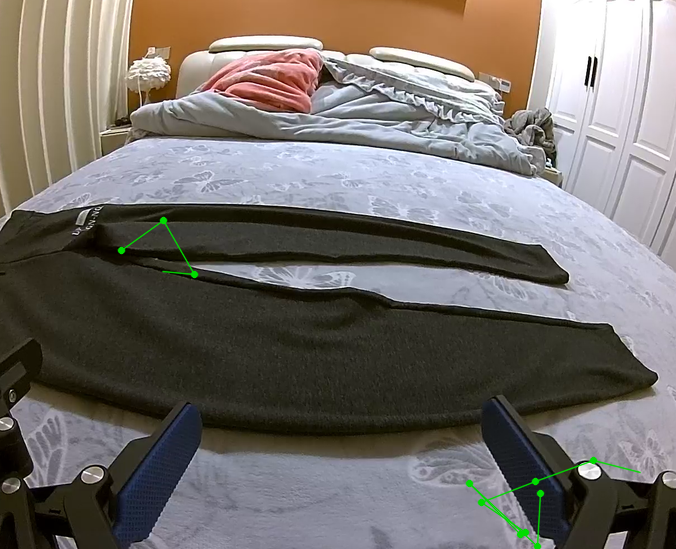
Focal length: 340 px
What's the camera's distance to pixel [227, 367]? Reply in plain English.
About 0.24 m.
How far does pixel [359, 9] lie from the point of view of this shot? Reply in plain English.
I'd estimate 1.63 m.
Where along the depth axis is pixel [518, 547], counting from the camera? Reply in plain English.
Close to 0.13 m.
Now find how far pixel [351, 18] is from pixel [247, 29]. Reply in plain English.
My estimate is 0.62 m.
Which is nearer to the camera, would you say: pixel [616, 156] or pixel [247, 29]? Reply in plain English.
Pixel [616, 156] is the nearer one.
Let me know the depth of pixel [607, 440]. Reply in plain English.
0.19 m or so.
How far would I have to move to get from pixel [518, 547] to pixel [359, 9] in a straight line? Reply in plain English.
Straight line: 2.31 m.
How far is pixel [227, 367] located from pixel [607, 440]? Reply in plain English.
They're about 0.32 m apart.
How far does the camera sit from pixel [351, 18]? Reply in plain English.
Somewhere near 1.65 m.
